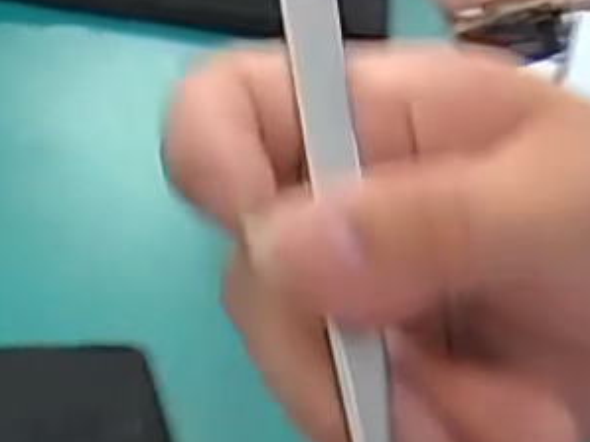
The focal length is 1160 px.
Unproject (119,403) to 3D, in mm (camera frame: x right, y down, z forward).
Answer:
(-41, 43, 274)

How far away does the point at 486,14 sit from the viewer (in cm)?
121.0

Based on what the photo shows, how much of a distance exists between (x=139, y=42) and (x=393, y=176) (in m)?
0.305

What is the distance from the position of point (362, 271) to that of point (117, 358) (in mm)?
120

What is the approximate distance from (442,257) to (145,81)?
0.317 m

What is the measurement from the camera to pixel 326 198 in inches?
7.32

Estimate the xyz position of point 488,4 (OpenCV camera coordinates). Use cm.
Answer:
(20.1, -22.4, 120.8)

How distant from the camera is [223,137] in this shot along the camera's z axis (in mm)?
192

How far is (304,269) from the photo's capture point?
18.0cm

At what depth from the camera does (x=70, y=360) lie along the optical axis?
28.2cm

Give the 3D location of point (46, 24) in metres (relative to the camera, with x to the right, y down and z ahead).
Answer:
(-0.101, -0.080, 0.473)

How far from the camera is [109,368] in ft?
0.929

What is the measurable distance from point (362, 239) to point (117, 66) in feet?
1.036

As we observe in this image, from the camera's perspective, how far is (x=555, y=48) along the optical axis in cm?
130.9

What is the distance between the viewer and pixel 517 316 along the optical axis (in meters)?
0.204

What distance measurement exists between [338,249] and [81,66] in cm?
31.9

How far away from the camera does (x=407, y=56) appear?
21.5cm

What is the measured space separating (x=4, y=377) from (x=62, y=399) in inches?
0.60
